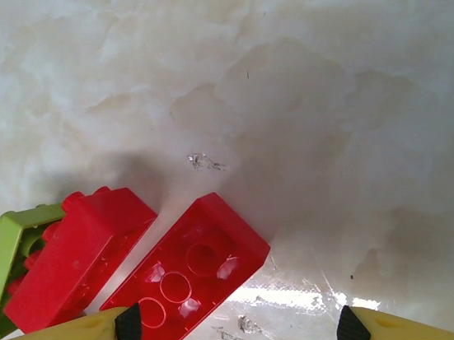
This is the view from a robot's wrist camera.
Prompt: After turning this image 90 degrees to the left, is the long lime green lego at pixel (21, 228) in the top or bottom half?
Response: bottom

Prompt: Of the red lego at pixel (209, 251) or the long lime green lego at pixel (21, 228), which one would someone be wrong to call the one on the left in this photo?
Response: the red lego

